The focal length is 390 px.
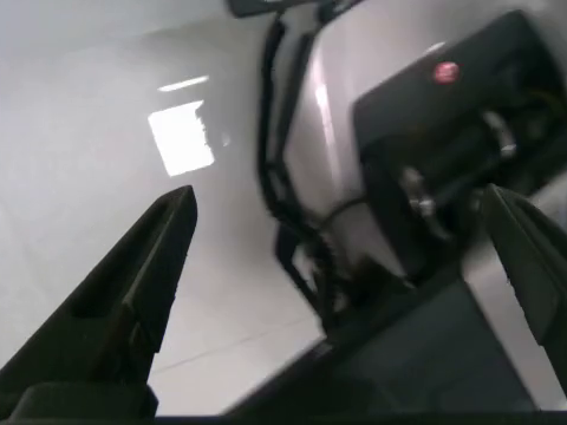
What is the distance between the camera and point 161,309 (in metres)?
0.104

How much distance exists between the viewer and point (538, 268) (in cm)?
9.2

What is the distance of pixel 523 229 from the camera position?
10.0 cm

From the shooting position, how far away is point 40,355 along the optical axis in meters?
0.077

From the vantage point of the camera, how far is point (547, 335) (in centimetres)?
8.9
